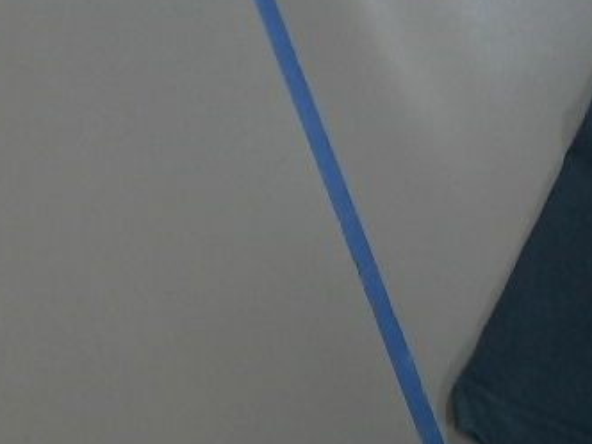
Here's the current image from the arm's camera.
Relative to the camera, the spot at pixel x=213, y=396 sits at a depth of 37.1 centimetres.
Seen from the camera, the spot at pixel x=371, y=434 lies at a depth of 37.3 centimetres.
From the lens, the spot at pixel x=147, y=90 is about 40.7 centimetres away.
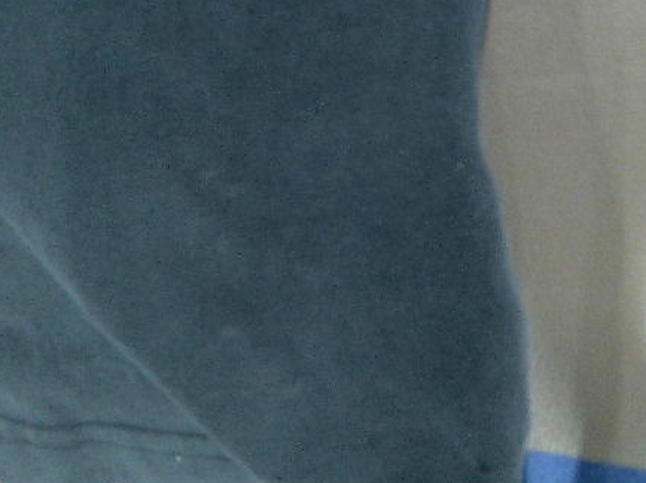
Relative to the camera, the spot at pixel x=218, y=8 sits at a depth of 13.0 centimetres.
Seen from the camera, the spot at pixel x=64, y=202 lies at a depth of 15.5 centimetres.
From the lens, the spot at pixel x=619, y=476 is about 13.5 centimetres away.
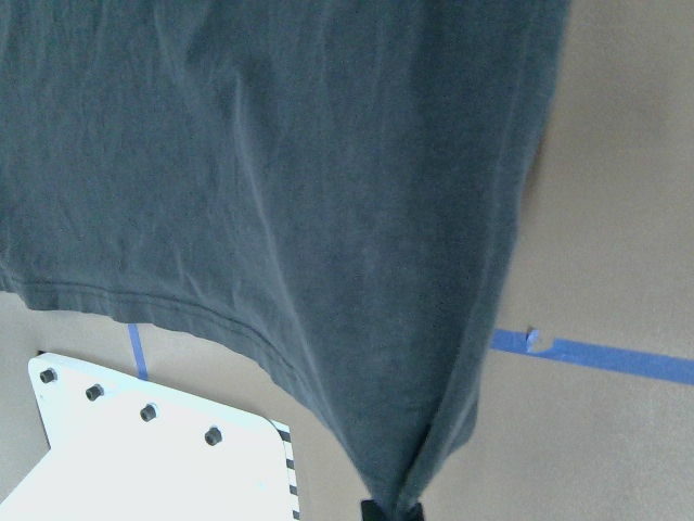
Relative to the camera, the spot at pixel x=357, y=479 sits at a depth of 28.3 centimetres.
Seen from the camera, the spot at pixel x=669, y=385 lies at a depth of 18.6 centimetres.
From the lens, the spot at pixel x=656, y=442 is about 19.4 centimetres away.
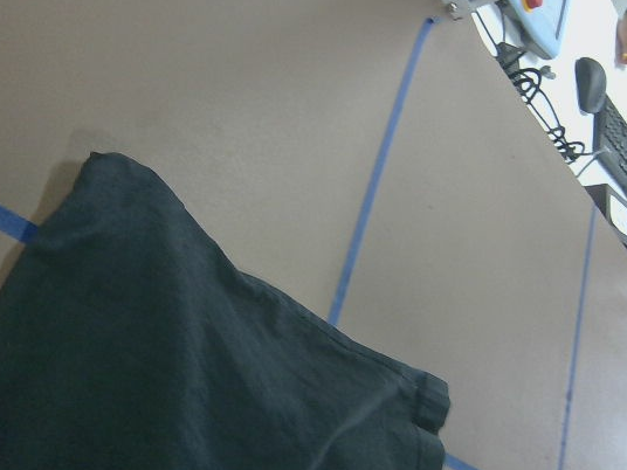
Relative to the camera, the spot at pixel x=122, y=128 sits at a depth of 28.7 centimetres.
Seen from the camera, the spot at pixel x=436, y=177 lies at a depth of 48.9 centimetres.
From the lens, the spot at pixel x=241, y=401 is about 31.3 centimetres away.
